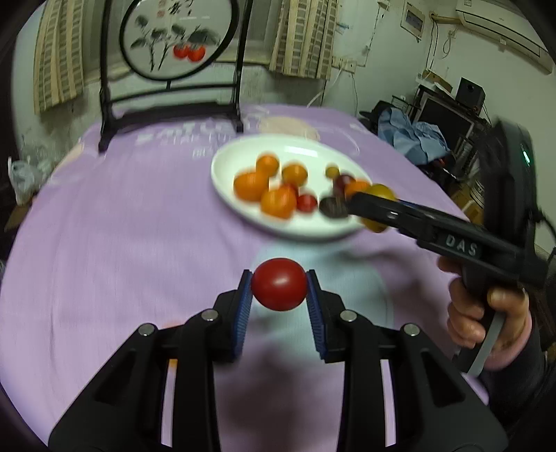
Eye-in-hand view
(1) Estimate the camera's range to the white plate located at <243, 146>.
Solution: 14.0 inches
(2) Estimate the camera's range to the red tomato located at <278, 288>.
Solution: 4.0 inches
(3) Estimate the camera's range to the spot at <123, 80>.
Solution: 26.4 inches
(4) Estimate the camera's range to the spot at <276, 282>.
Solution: 4.1 inches
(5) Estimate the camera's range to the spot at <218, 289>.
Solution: 7.7 inches
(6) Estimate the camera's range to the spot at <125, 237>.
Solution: 8.3 inches
